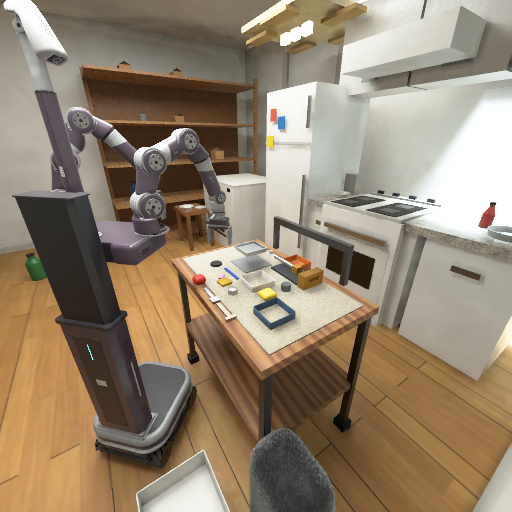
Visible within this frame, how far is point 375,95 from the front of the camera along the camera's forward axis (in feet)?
7.862

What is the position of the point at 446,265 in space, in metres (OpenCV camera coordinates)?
(1.303, 0.065, 1.727)

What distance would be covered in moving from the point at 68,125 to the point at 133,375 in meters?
1.031

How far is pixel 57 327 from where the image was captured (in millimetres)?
2265

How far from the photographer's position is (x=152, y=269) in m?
3.266

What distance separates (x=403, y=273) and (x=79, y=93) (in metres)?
4.709

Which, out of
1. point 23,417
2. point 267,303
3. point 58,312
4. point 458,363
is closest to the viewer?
point 267,303

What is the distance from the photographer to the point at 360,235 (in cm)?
212.8

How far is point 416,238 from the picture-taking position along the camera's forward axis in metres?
1.850

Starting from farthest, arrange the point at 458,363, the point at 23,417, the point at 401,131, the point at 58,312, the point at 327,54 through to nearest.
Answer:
the point at 327,54, the point at 401,131, the point at 58,312, the point at 458,363, the point at 23,417

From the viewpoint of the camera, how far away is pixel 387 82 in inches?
82.00

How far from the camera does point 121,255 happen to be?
887mm

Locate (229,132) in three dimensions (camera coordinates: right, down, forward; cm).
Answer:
(-50.3, -234.6, 479.5)

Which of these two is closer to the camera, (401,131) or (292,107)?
(292,107)

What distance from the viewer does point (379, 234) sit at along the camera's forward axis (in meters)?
2.024

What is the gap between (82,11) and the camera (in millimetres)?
3159

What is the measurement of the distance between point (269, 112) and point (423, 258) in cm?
214.9

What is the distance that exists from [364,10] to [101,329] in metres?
2.822

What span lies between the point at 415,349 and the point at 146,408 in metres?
1.973

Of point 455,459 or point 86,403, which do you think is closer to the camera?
point 455,459

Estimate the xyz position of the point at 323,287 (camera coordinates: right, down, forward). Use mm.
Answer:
(337, 157, 1262)

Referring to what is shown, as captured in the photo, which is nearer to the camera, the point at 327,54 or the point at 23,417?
the point at 23,417

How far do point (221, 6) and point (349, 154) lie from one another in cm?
241.2
